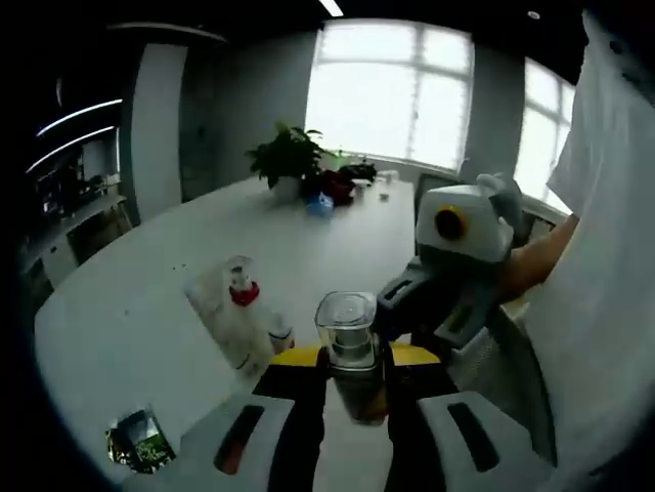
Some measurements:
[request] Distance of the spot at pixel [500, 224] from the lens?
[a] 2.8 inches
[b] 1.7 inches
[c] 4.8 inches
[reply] c
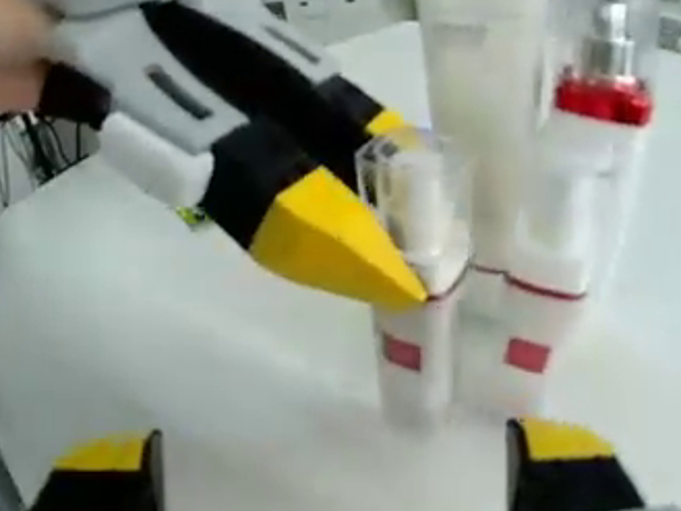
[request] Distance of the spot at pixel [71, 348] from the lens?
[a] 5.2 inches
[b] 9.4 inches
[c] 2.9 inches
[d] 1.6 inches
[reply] b
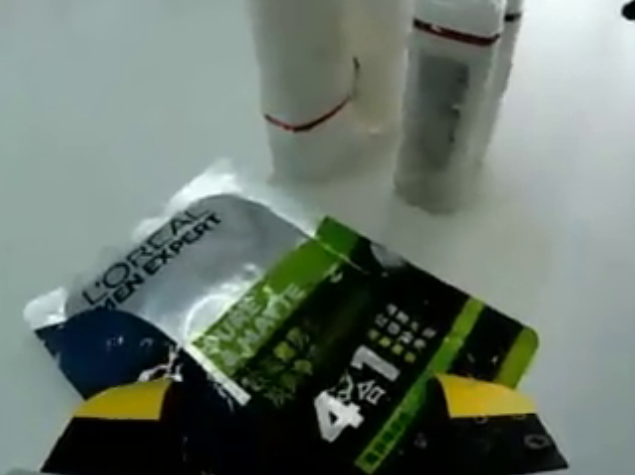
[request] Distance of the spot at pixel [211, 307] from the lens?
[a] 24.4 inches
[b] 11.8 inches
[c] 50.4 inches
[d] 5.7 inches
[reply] d
